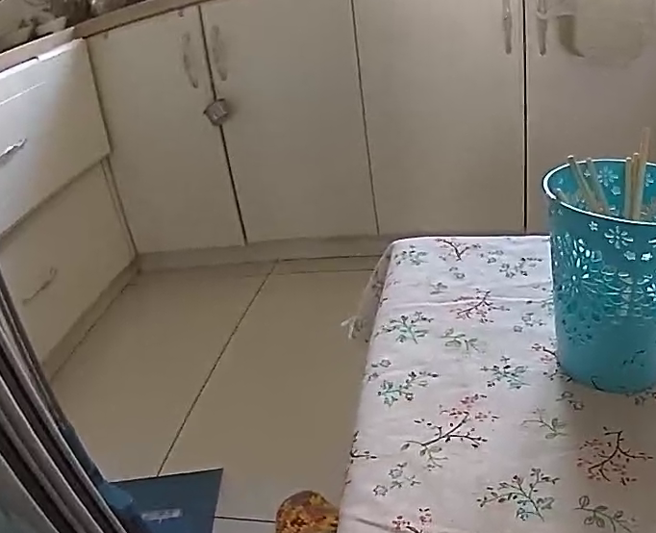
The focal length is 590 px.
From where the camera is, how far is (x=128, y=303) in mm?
1658

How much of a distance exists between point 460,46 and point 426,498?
112.5 centimetres

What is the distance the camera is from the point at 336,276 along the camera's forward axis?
5.073ft

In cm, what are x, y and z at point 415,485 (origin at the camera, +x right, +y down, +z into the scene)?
(5.8, 15.1, 38.6)

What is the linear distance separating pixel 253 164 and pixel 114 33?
539 millimetres

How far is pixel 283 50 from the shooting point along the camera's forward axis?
136.0 centimetres

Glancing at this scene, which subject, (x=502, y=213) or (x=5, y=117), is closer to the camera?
(x=5, y=117)

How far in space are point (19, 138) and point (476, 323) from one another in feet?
3.822

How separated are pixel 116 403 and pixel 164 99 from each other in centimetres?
76.5

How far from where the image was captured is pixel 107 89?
1.499 m

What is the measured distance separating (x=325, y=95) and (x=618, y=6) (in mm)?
691

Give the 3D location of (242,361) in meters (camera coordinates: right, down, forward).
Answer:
(-0.193, 0.205, 1.310)

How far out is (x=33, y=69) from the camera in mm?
1241

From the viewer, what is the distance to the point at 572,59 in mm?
1195

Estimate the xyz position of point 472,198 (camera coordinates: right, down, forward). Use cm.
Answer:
(34.9, -17.3, 143.0)

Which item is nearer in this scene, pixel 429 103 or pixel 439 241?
pixel 439 241

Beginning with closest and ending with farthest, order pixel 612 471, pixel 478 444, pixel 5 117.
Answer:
1. pixel 612 471
2. pixel 478 444
3. pixel 5 117

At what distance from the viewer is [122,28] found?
140.5 cm

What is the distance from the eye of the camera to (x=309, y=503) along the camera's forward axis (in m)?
0.820

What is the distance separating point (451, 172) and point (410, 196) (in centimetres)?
12.3

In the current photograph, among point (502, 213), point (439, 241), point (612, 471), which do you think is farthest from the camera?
point (502, 213)

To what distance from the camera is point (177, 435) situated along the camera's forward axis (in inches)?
44.72

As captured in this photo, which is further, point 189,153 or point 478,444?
point 189,153
